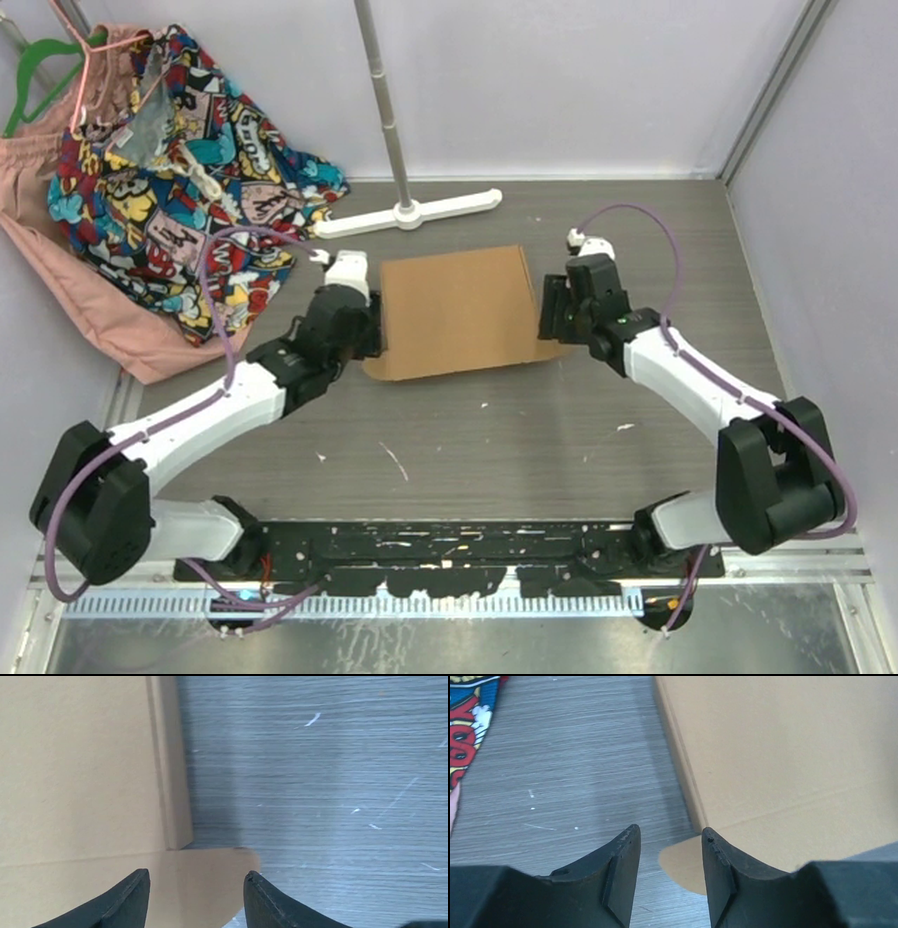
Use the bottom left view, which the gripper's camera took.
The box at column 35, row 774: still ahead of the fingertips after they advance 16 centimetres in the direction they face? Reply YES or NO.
NO

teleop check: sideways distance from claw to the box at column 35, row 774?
Left: 10 centimetres

